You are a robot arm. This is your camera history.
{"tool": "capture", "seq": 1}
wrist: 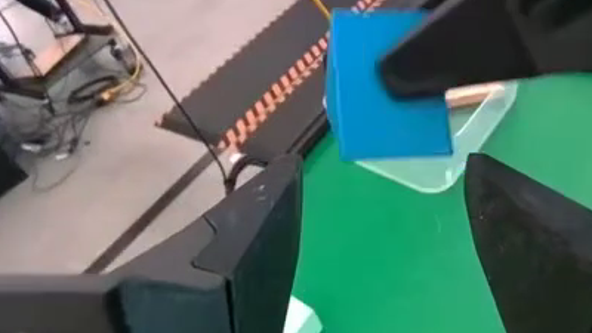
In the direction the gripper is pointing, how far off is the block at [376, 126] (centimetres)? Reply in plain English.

That'd be 1.4 cm.

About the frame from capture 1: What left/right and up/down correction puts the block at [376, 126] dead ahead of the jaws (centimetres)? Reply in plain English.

I'd say 0.2 cm to the left and 0.8 cm up.

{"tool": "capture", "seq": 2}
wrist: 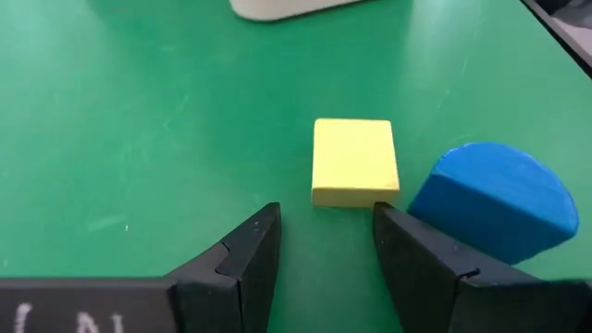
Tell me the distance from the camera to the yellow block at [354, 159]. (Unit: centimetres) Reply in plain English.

10.1 cm, roughly.

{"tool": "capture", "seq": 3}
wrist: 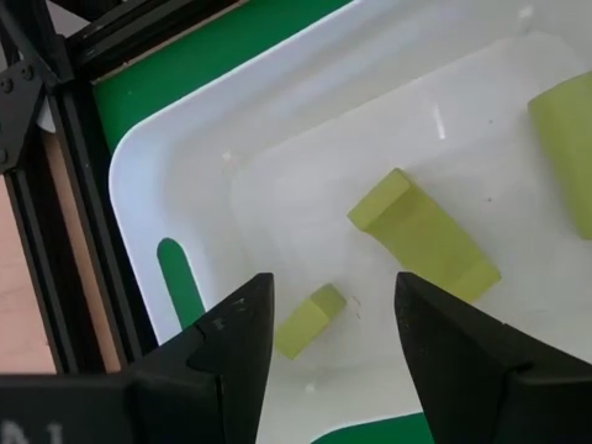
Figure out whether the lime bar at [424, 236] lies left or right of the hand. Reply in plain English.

From what I can see, right.

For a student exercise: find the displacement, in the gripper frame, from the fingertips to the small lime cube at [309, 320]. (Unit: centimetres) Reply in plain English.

Looks like 0.7 cm to the left, 5.1 cm down and 6.4 cm forward.

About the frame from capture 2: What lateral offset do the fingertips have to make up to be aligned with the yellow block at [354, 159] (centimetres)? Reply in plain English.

That's 0.9 cm to the right.

